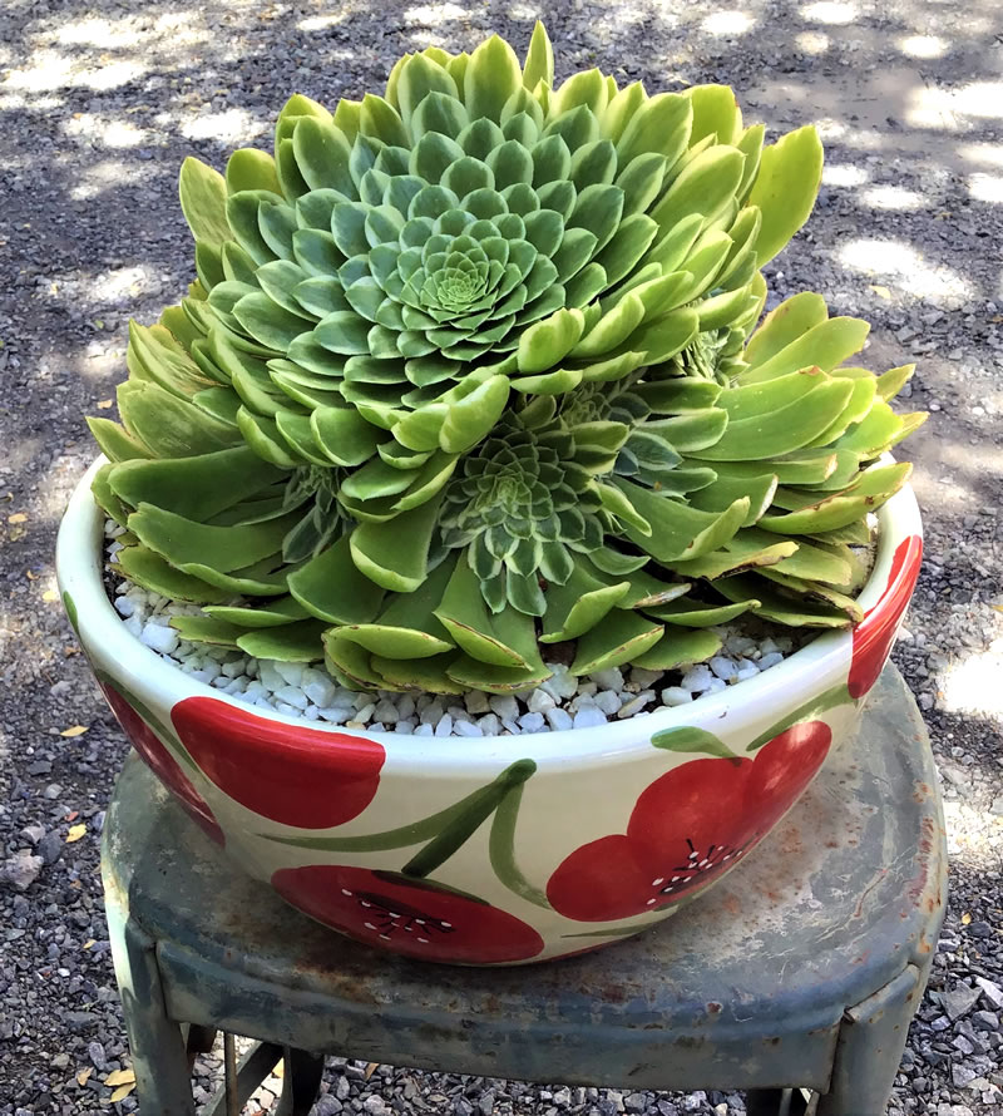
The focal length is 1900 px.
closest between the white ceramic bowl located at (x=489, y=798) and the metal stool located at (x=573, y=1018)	The white ceramic bowl.
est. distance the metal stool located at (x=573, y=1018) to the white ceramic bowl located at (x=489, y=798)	15.9 centimeters.
